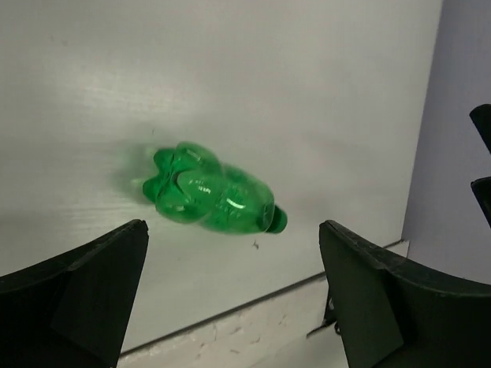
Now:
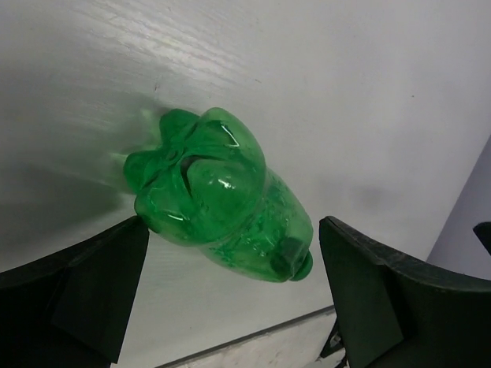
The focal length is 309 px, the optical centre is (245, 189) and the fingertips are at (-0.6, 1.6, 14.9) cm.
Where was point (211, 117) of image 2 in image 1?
[181, 147]
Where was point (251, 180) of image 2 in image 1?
[216, 176]
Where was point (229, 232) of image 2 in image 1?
[212, 204]
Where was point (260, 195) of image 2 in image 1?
[225, 183]
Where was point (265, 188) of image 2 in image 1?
[224, 176]
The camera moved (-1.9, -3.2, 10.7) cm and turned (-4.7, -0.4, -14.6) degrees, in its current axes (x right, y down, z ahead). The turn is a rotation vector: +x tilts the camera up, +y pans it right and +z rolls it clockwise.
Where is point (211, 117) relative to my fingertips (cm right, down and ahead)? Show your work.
Match in image 1: (181, 147)
Lens distortion: small, but there's too little parallax to triangulate reliably
Depth ~ 13.2 cm
Right of the camera = (x - centre x) * depth / focal length = (211 - 245) * 13.2 / 309 = -1.5 cm
Down from the camera = (y - centre y) * depth / focal length = (117 - 189) * 13.2 / 309 = -3.1 cm
Offset = (right, down, depth) - fingertips = (-1.5, -3.1, 13.2) - (-0.6, 1.6, 14.9) = (-0.9, -4.7, -1.7) cm
Between the fingers? no
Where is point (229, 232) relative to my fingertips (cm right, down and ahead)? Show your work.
Match in image 1: (212, 204)
Lens distortion: small
Without the rotation = (212, 204) rotated by (4.7, 0.4, 14.6) degrees = (215, 170)
Shift in y = 170 - 232 = -62 px
Pixels from centre = 170 - 189 = -19 px
Depth = (focal length * move down - pixels from centre * move ahead) / shift = (309 * (-3.2) - (-19) * 10.7) / (-62) = (-988.8 - (-203.3)) / (-62) = -785.5 / (-62) = 12.7 cm
Right of the camera = (x - centre x) * depth / focal length = (229 - 245) * 12.7 / 309 = -0.7 cm
Down from the camera = (y - centre y) * depth / focal length = (232 - 189) * 12.7 / 309 = 1.8 cm
Offset = (right, down, depth) - fingertips = (-0.7, 1.8, 12.7) - (-0.6, 1.6, 14.9) = (-0.1, 0.2, -2.2) cm
Between the fingers? maybe
